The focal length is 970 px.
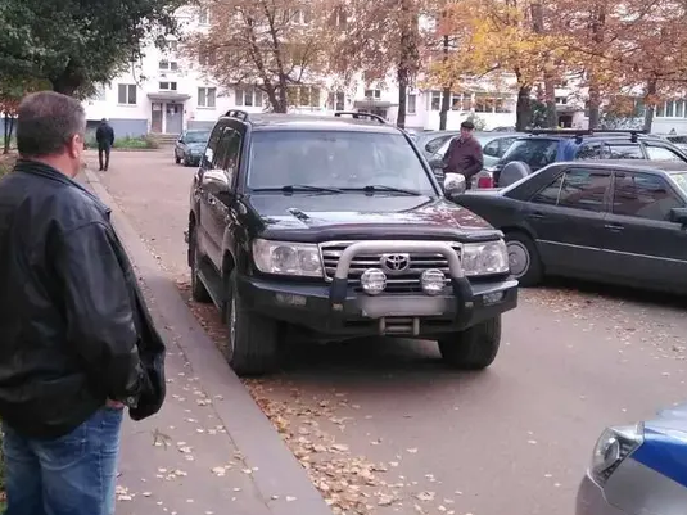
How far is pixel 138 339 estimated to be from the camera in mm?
3068

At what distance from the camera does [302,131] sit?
8.64 meters

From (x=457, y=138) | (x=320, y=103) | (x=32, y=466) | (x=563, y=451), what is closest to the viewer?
(x=32, y=466)

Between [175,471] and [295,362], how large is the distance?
2515mm

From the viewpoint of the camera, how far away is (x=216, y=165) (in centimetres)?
985

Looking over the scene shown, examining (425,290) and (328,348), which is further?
(328,348)

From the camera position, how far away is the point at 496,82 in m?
29.1

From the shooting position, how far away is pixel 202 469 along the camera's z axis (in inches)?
218

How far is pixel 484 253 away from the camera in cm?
715

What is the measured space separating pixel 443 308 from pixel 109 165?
32620mm

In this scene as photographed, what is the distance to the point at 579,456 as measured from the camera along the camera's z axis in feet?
19.6

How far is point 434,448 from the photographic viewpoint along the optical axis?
19.8ft

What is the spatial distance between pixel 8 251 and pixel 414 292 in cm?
420

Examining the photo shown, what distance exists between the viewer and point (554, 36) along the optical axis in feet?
66.3

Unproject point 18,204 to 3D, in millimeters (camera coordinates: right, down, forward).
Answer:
(-1003, -162, 2953)

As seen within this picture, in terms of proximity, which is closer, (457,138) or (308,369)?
(308,369)

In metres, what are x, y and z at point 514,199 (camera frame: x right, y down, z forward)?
(2.06, -0.71, 11.91)

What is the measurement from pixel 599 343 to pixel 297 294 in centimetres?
349

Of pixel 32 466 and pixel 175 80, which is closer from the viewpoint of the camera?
pixel 32 466

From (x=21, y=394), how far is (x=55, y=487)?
0.32 meters

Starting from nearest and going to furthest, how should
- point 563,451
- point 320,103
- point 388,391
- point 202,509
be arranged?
1. point 202,509
2. point 563,451
3. point 388,391
4. point 320,103

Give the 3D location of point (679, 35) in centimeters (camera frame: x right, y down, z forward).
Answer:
(654, -434, 1918)

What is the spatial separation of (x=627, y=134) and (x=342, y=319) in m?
11.0
